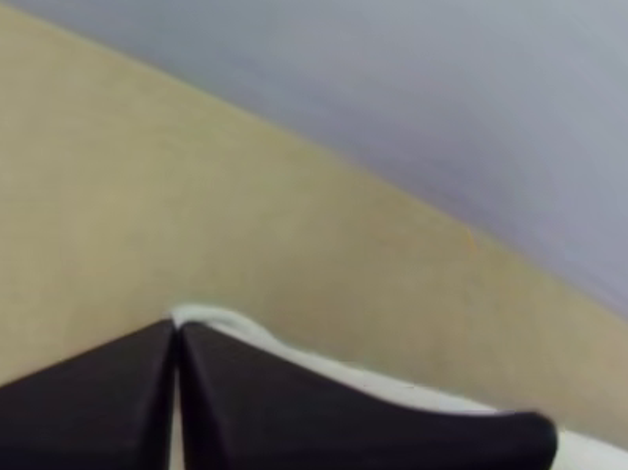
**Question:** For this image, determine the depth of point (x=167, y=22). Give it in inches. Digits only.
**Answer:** 10.4

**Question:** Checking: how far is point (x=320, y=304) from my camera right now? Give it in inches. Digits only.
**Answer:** 8.5

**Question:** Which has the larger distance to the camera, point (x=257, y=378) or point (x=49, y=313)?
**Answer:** point (x=49, y=313)

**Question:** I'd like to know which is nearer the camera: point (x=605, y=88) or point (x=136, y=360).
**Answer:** point (x=136, y=360)

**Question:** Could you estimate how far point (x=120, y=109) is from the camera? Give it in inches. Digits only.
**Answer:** 8.4

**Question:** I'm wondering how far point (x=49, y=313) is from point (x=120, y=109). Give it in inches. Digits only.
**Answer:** 3.7

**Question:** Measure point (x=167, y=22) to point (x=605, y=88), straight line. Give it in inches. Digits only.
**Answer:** 9.1

